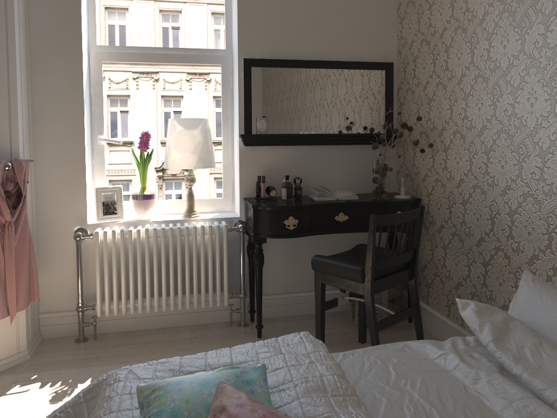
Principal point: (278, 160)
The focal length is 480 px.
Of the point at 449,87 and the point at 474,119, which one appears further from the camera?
the point at 449,87

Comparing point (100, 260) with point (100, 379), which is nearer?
point (100, 379)

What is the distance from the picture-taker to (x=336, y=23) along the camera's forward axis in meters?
3.26

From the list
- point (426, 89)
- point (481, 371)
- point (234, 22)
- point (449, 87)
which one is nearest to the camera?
point (481, 371)

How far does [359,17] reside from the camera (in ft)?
10.8

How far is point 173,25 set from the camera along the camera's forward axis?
330 cm

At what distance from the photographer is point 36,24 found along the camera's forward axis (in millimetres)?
2848

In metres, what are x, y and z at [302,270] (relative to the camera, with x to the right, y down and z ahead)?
(0.17, 0.76, 3.30)

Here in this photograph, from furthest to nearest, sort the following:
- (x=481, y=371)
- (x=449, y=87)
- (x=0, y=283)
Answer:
(x=449, y=87) > (x=0, y=283) > (x=481, y=371)

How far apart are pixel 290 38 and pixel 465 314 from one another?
6.87 ft

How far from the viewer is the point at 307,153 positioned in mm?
3264

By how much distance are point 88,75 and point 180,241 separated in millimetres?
1235

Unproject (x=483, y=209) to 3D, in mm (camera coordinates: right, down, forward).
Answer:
(1058, 253, 2472)

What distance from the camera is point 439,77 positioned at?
2855mm

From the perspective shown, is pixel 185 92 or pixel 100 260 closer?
pixel 100 260

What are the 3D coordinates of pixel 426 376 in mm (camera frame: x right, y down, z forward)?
(461, 673, 1494)

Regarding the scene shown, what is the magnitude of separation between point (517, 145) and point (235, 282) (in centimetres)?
191

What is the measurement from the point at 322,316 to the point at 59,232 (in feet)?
5.47

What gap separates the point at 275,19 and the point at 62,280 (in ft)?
6.99

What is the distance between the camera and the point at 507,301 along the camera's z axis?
2.31m

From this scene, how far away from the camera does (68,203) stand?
294cm

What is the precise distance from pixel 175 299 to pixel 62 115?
52.1 inches

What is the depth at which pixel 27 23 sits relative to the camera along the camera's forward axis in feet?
9.18
